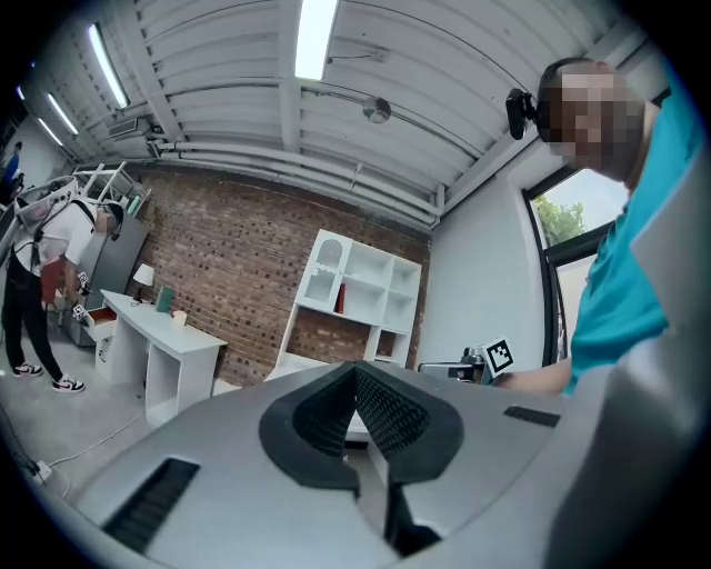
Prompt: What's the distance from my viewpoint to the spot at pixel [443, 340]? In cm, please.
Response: 143.8

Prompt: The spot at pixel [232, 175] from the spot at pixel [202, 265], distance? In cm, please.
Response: 123.0

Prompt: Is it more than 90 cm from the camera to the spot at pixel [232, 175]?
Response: yes

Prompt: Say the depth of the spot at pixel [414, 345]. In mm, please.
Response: 1720

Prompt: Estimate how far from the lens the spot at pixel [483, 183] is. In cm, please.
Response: 134.9

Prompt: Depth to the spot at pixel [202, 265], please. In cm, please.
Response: 136.2

